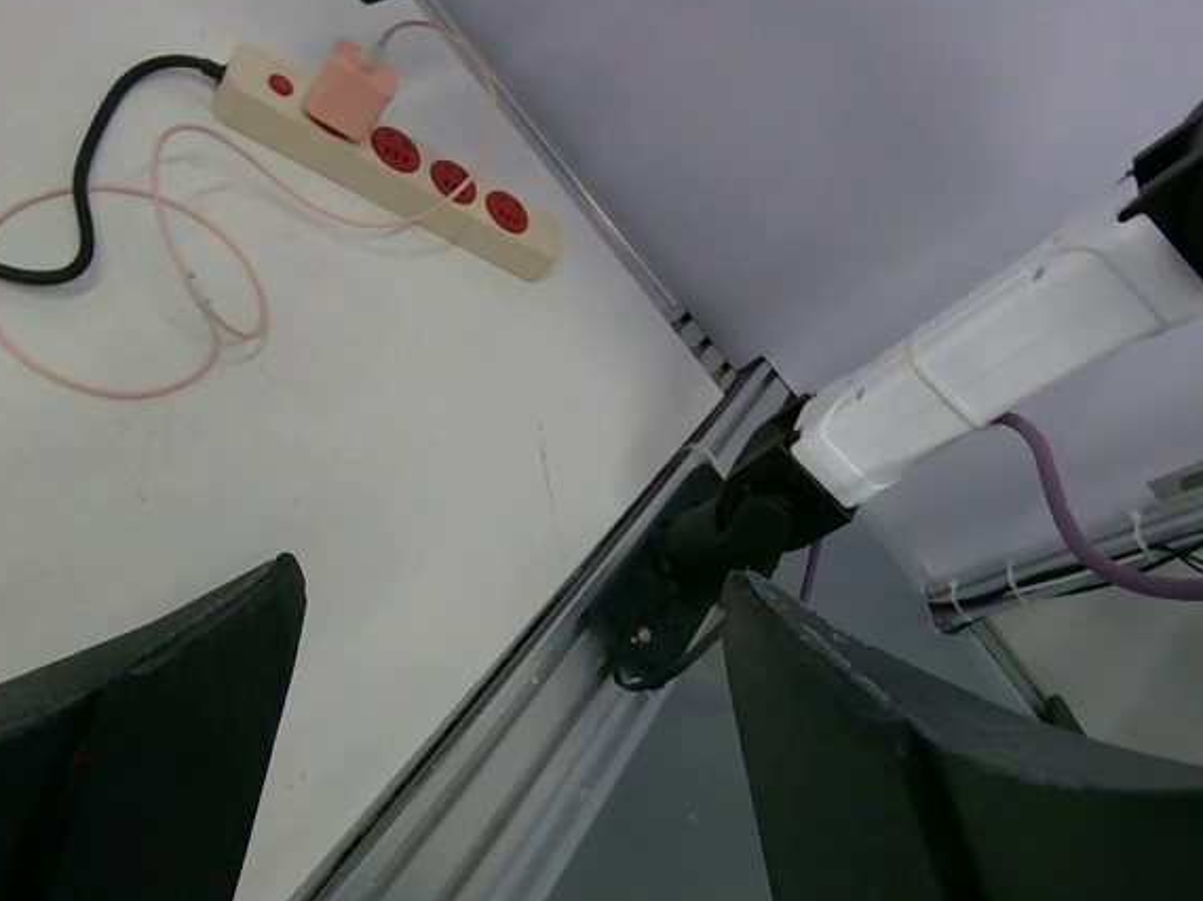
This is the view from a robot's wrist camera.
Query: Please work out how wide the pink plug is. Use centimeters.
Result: 4.2
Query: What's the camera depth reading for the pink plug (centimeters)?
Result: 50.4
